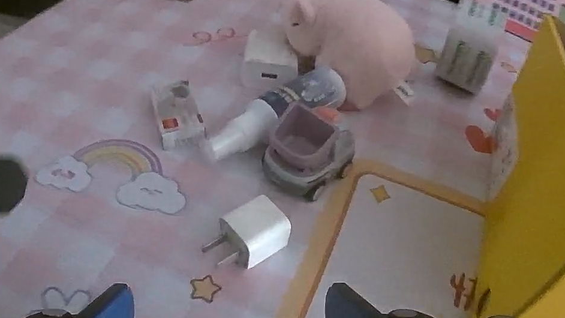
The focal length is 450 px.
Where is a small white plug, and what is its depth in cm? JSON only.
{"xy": [257, 240], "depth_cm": 22.8}
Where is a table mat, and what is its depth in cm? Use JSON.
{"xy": [410, 242], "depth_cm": 25.6}
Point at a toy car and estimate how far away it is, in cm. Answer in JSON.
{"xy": [309, 152], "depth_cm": 26.3}
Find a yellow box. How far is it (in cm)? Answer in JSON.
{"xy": [542, 170], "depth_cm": 18.9}
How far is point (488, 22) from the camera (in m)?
0.308
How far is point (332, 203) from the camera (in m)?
0.276
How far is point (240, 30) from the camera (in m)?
0.417
